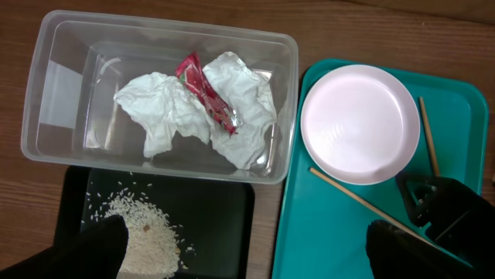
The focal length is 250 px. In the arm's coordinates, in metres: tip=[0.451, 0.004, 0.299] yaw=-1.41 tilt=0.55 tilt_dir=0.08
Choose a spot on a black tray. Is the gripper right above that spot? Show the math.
Black tray: pixel (209, 205)
Going straight down, the gripper lands at: (238, 183)
Error right in the image ≈ -0.045 m
Error up in the image ≈ -0.039 m
Image right, in the arm's axes = (cos(yaw), sin(yaw)) = (cos(-1.41), sin(-1.41)) = (0.160, -0.987)
Image up, in the arm's axes = (-sin(yaw), cos(yaw)) = (0.987, 0.160)
Move = error right × image right + error up × image up = -0.045 × (0.160, -0.987) + (-0.039) × (0.987, 0.160) = (-0.046, 0.038) m
Target = tip + move = (0.451, 0.004) + (-0.046, 0.038) = (0.405, 0.042) m
Length of the move = √((-0.046)² + 0.038²) = 0.060 m
Lined up (within 0.02 m)? 0.060 ≥ 0.02, so no
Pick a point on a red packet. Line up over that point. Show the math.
Red packet: pixel (189, 74)
Going straight down, the gripper lands at: (238, 183)
Error right in the image ≈ -0.072 m
Error up in the image ≈ 0.154 m
Image right, in the arm's axes = (cos(yaw), sin(yaw)) = (cos(-1.41), sin(-1.41)) = (0.160, -0.987)
Image up, in the arm's axes = (-sin(yaw), cos(yaw)) = (0.987, 0.160)
Move = error right × image right + error up × image up = -0.072 × (0.160, -0.987) + 0.154 × (0.987, 0.160) = (0.140, 0.096) m
Target = tip + move = (0.451, 0.004) + (0.140, 0.096) = (0.591, 0.100) m
Length of the move = √(0.140² + 0.096²) = 0.170 m
Lined up already (within 0.02 m)? 0.170 ≥ 0.02, so no
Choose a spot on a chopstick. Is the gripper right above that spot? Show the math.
Chopstick: pixel (434, 160)
Going straight down, the gripper lands at: (238, 183)
Error right in the image ≈ 0.316 m
Error up in the image ≈ 0.034 m
Image right, in the arm's axes = (cos(yaw), sin(yaw)) = (cos(-1.41), sin(-1.41)) = (0.160, -0.987)
Image up, in the arm's axes = (-sin(yaw), cos(yaw)) = (0.987, 0.160)
Move = error right × image right + error up × image up = 0.316 × (0.160, -0.987) + 0.034 × (0.987, 0.160) = (0.084, -0.306) m
Target = tip + move = (0.451, 0.004) + (0.084, -0.306) = (0.535, -0.302) m
Length of the move = √(0.084² + (-0.306)²) = 0.317 m
Lined up (within 0.02 m)? 0.317 ≥ 0.02, so no
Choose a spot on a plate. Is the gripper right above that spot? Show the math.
Plate: pixel (360, 116)
Going straight down, the gripper lands at: (238, 183)
Error right in the image ≈ 0.197 m
Error up in the image ≈ 0.104 m
Image right, in the arm's axes = (cos(yaw), sin(yaw)) = (cos(-1.41), sin(-1.41)) = (0.160, -0.987)
Image up, in the arm's axes = (-sin(yaw), cos(yaw)) = (0.987, 0.160)
Move = error right × image right + error up × image up = 0.197 × (0.160, -0.987) + 0.104 × (0.987, 0.160) = (0.134, -0.178) m
Target = tip + move = (0.451, 0.004) + (0.134, -0.178) = (0.585, -0.174) m
Length of the move = √(0.134² + (-0.178)²) = 0.223 m
Lined up (within 0.02 m)? 0.223 ≥ 0.02, so no
